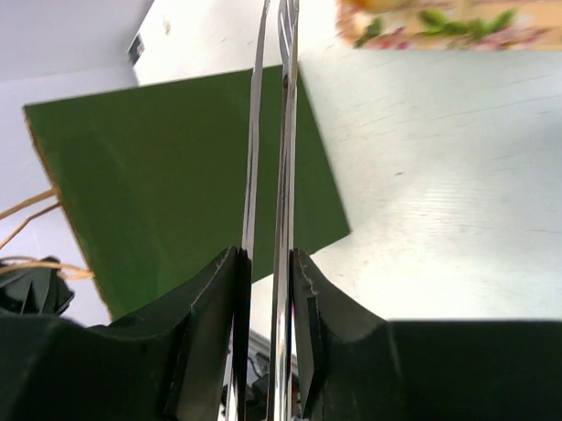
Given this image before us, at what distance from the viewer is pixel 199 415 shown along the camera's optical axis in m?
0.084

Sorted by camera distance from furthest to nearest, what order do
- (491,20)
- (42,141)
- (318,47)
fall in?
(318,47), (42,141), (491,20)

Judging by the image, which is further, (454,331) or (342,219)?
(342,219)

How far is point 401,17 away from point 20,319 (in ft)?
1.073

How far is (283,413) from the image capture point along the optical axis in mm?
120

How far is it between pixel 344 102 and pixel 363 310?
0.321 metres

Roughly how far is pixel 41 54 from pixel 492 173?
829 mm

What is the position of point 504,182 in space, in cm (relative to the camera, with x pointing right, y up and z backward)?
(17.1, 2.2, -27.2)

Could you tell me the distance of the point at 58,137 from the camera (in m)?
0.268

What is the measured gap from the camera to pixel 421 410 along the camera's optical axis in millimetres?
29

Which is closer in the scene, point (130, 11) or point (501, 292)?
point (501, 292)

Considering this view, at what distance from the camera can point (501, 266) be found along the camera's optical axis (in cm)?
29.6

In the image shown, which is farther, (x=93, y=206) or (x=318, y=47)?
(x=318, y=47)

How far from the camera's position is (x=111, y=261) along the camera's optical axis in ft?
0.910

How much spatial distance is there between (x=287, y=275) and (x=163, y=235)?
0.191 metres

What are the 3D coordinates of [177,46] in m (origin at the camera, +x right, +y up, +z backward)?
(-0.182, 0.289, -0.628)

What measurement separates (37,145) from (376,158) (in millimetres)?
299

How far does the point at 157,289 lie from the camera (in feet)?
0.971

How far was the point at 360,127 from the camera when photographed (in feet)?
1.201

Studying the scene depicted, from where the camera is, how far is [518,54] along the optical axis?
237 millimetres

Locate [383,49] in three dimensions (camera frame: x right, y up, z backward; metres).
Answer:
(0.090, 0.142, -0.315)

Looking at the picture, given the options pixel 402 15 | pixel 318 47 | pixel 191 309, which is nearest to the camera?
pixel 191 309

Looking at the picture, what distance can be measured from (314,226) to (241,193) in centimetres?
9.4
